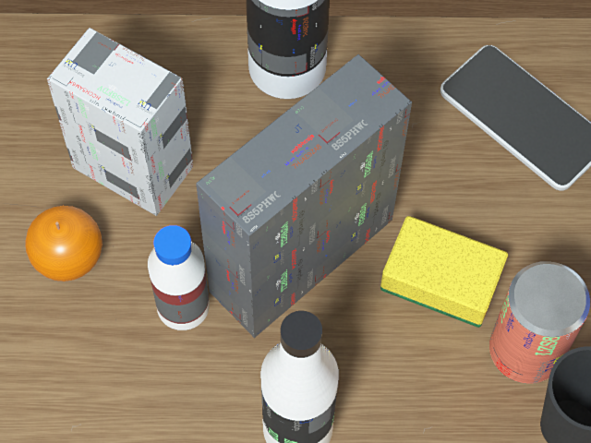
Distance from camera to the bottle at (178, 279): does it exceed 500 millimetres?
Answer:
yes
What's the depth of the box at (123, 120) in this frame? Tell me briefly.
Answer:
I'd say 1128 millimetres.
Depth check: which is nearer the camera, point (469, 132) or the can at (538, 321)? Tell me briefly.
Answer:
the can at (538, 321)
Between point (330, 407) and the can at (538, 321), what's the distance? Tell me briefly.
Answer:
The distance is about 181 millimetres.
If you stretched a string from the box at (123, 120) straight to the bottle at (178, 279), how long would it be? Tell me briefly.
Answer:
Looks like 139 millimetres.
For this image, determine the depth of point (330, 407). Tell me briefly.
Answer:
The camera is 1073 millimetres from point (330, 407).
